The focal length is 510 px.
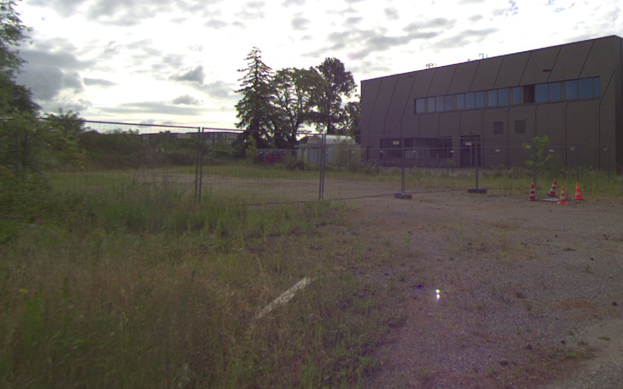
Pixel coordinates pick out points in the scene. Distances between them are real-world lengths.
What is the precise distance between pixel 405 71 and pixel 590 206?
42.0 m

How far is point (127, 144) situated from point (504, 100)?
149ft

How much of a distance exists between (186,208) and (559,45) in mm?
37147

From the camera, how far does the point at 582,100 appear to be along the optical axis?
37059mm

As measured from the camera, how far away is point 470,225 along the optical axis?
10058 mm

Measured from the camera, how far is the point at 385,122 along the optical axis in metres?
55.9

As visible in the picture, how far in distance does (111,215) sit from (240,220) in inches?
86.9

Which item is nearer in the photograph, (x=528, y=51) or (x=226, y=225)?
(x=226, y=225)

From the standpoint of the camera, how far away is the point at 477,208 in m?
13.0

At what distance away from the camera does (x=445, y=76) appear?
48189 millimetres

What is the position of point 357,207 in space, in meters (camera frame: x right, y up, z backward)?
(1.23, -0.32, -13.30)

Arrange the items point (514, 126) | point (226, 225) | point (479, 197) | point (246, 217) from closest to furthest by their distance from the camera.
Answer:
point (226, 225), point (246, 217), point (479, 197), point (514, 126)

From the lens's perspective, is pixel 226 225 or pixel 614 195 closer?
pixel 226 225

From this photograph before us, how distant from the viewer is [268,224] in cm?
888

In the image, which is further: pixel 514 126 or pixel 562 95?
pixel 514 126

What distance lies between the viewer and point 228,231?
8625 mm

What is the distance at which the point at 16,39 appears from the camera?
13067 millimetres

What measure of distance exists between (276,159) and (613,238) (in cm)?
5090

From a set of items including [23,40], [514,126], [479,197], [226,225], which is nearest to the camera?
[226,225]

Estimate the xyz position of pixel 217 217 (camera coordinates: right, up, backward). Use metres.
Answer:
(-1.61, -0.37, -9.19)

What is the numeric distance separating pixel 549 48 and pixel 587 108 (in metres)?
6.20

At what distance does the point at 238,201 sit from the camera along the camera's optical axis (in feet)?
42.4

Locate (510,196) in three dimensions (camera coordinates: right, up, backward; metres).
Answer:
(6.36, -0.08, -15.62)
